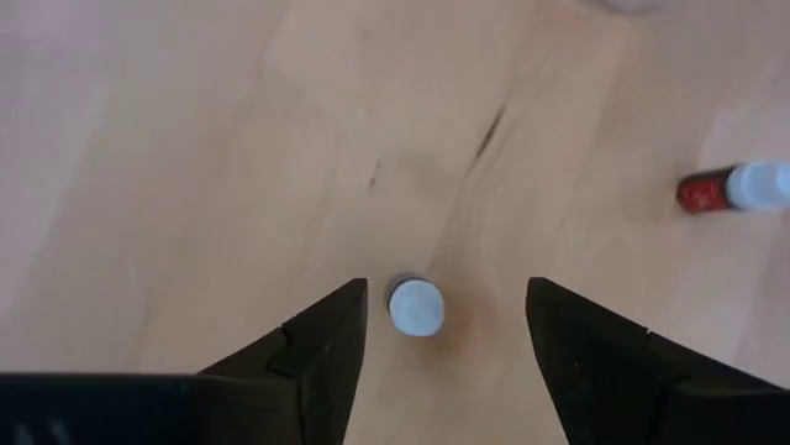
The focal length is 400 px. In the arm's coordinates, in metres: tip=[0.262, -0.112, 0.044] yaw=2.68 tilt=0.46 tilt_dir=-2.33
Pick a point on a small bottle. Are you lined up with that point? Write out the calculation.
Small bottle: at (747, 186)
Going straight down, the gripper lands at: (412, 287)
Error right in the picture ~ 0.131 m
Error up in the picture ~ 0.038 m
Picture right, in the arm's axes = (cos(yaw), sin(yaw)) = (cos(2.68), sin(2.68)) = (-0.895, 0.445)
Picture up, in the arm's axes = (-sin(yaw), cos(yaw)) = (-0.445, -0.895)
Move = error right * picture right + error up * picture up = 0.131 * (-0.895, 0.445) + 0.038 * (-0.445, -0.895) = (-0.134, 0.024) m
New position = tip + move = (0.262, -0.112) + (-0.134, 0.024) = (0.128, -0.088) m
Distance to move = sqrt((-0.134)**2 + 0.024**2) = 0.136 m
Lined up (within 0.02 m)? 0.136 >= 0.02, so no
